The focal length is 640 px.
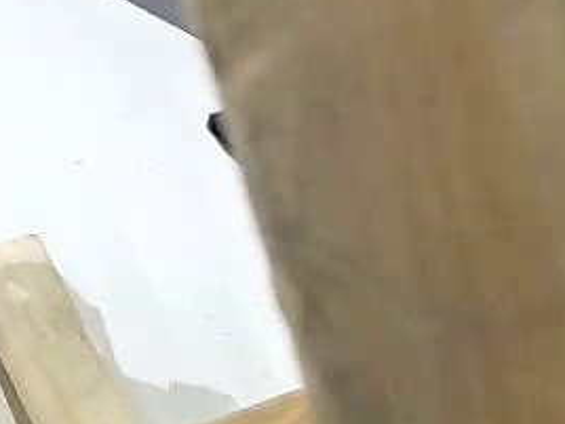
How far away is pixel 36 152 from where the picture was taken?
1.138ft

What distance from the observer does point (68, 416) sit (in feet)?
0.77

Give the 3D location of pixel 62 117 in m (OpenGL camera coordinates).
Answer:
(-0.139, 0.060, -0.389)

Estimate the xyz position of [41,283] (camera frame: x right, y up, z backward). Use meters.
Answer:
(-0.100, -0.030, -0.259)

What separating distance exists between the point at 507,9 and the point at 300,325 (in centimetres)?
3.3

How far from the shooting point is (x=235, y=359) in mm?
416

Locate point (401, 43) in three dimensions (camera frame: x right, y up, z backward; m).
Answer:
(0.009, 0.013, -0.047)

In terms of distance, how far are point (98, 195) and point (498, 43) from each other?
0.36m

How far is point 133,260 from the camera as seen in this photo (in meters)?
0.38

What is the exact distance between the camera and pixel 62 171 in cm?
35.8

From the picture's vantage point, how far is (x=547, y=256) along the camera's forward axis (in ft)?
0.15

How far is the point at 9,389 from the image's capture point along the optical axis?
0.24 m

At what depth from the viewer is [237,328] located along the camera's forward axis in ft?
1.45

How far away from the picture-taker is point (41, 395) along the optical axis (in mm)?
233
